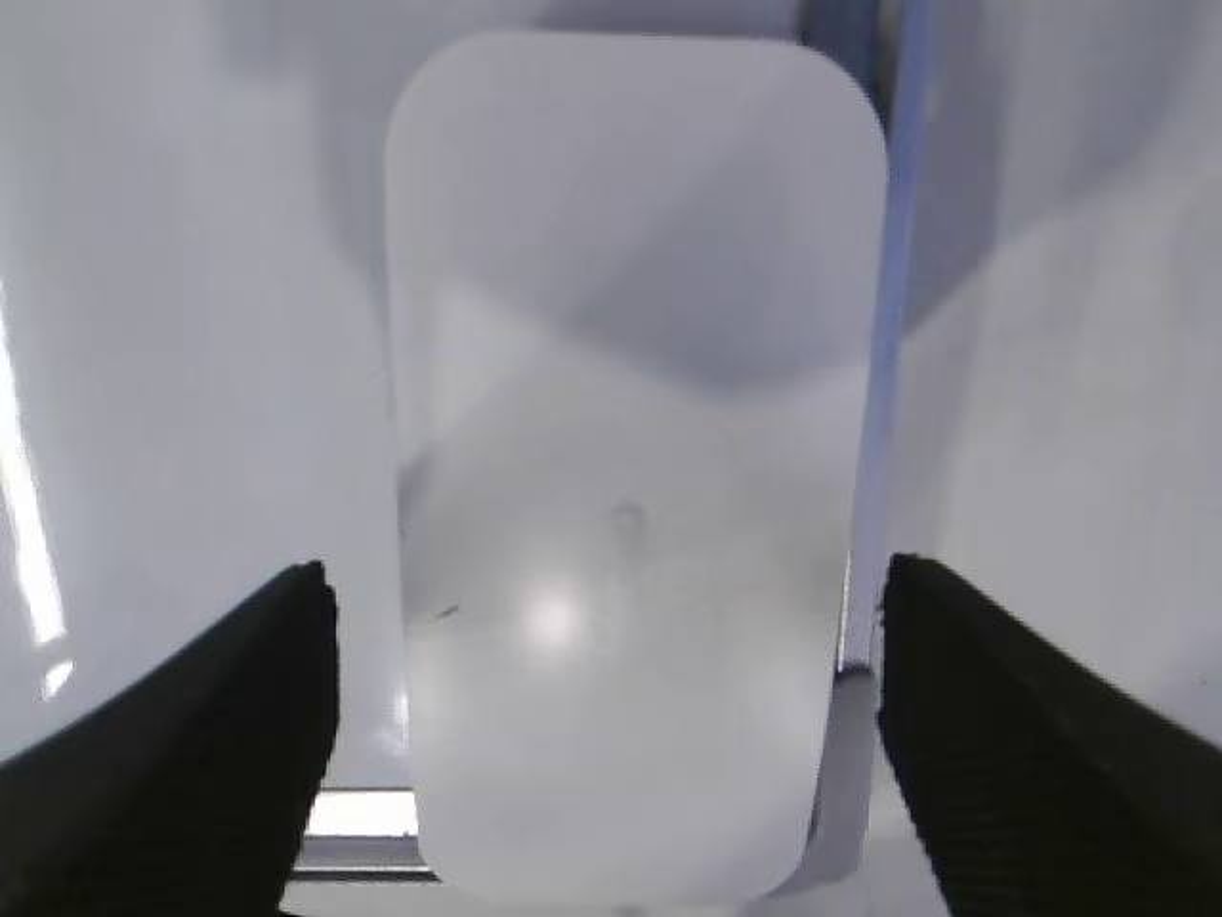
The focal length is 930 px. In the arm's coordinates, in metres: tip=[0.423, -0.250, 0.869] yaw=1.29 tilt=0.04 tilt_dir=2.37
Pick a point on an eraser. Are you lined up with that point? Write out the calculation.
Eraser: at (631, 461)
Where the gripper would land: (605, 599)
Error right in the picture ≈ 0.003 m
Error up in the picture ≈ 0.021 m
Picture right, in the arm's axes = (cos(yaw), sin(yaw)) = (cos(1.29), sin(1.29)) = (0.277, 0.961)
Picture up, in the arm's axes = (-sin(yaw), cos(yaw)) = (-0.961, 0.277)
Move = error right × picture right + error up × picture up = 0.003 × (0.277, 0.961) + 0.021 × (-0.961, 0.277) = (-0.019, 0.009) m
New position = tip + move = (0.423, -0.250) + (-0.019, 0.009) = (0.404, -0.241) m
Distance to move = √((-0.019)² + 0.009²) = 0.021 m
Lined up (within 0.02 m)? 0.021 ≥ 0.02, so no
